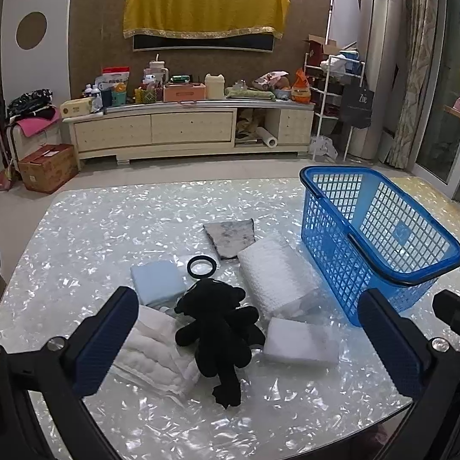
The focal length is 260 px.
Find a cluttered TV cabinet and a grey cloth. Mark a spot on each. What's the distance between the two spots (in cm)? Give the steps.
Cluttered TV cabinet: at (191, 131), depth ≈ 166.7 cm
Grey cloth: at (230, 238), depth ≈ 45.9 cm
Gap in the image plane ≈ 67.3 cm
Depth gap = 166.7 - 45.9 = 120.8 cm
Total distance = √(gap in the image plane² + depth gap²) = √(67.3² + 120.8²) = 138.3 cm
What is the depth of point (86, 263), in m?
0.379
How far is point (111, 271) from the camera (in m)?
0.375
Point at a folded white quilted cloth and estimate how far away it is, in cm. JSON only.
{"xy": [153, 348], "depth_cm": 26.8}
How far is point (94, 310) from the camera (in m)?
0.310
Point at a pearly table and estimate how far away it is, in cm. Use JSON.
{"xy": [81, 233], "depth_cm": 43.8}
